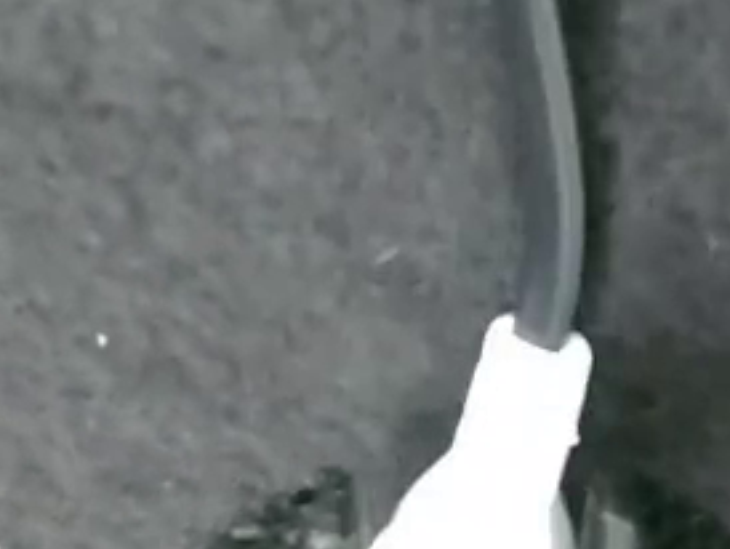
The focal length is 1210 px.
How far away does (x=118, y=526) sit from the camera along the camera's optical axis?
0.470ft

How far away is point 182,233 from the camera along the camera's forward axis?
11.2cm

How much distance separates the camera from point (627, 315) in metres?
0.107

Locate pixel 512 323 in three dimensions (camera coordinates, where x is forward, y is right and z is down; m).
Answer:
(0.109, 0.013, 0.004)

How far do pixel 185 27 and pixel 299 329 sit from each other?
32 millimetres

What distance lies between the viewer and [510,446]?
0.109 metres

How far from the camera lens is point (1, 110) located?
0.108m

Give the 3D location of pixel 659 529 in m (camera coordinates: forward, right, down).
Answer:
(0.112, 0.028, 0.024)

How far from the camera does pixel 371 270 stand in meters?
0.110

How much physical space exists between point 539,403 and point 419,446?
2.0cm

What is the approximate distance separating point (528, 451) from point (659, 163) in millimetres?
29

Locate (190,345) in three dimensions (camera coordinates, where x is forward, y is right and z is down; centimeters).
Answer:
(12.1, -1.7, 0.7)

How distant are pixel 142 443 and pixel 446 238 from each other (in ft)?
0.153

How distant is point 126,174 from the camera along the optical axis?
10.9 centimetres

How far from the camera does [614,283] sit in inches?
4.13

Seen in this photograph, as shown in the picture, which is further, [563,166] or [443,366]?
[443,366]

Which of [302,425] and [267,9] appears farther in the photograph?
[302,425]

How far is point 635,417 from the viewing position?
114 mm

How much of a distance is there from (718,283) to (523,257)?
0.017 metres

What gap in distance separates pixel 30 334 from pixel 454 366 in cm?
4.4

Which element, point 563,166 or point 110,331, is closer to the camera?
point 563,166
